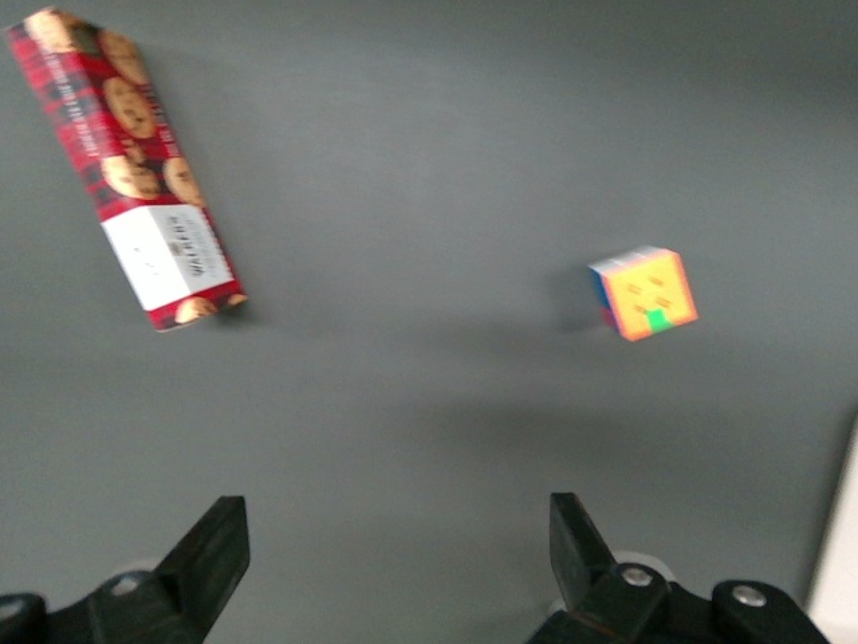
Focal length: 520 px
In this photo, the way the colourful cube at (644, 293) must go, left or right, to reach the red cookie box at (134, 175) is left.
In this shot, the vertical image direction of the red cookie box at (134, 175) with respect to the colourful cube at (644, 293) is up.
